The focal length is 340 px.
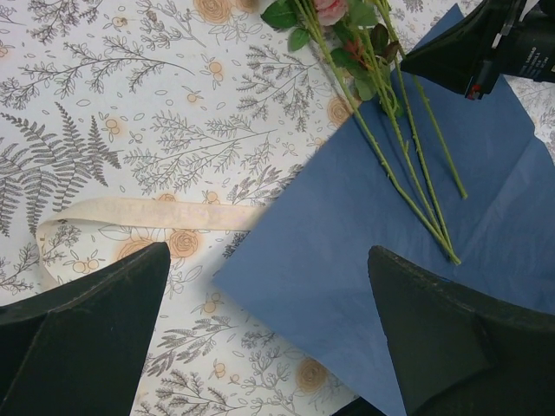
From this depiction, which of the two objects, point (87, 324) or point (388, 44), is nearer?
point (87, 324)

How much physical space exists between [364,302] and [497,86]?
446mm

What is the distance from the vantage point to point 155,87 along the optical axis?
0.314 metres

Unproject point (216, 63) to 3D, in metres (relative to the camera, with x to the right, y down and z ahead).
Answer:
(-0.055, -0.149, 0.341)

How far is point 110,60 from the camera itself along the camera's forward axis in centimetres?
29.8

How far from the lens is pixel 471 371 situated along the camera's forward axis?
7.4 cm

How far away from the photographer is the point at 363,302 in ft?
1.211

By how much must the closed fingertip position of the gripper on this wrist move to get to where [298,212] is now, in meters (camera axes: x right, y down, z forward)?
(0.032, -0.016, 0.221)

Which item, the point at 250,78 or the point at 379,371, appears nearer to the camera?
the point at 379,371

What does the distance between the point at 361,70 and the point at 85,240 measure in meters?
0.357

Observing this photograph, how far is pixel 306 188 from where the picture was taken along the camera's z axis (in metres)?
0.379

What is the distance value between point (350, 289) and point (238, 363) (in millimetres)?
141

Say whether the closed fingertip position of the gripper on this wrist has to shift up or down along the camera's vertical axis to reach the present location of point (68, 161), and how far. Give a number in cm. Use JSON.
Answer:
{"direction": "up", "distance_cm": 5.9}

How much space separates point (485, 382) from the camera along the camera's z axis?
0.069 m

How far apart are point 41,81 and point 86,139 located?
0.181 feet

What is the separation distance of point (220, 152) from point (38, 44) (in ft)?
0.567

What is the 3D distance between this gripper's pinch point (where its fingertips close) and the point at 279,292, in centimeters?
18.6

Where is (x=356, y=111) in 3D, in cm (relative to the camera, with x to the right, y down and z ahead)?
(10.6, -12.2, 41.6)

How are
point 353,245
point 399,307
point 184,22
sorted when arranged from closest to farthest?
point 399,307
point 184,22
point 353,245

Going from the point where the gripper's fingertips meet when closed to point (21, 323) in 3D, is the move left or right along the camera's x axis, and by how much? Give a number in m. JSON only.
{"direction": "left", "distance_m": 0.045}

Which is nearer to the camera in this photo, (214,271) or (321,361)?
(321,361)

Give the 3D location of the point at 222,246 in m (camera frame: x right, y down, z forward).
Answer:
(-0.047, 0.035, 0.335)

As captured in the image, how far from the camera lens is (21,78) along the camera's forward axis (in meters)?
0.268

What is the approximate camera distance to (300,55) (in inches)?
15.21

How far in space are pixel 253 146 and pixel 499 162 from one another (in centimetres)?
43.1

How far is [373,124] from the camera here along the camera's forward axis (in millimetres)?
429

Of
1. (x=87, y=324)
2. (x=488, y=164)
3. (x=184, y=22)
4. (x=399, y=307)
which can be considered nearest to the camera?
(x=87, y=324)
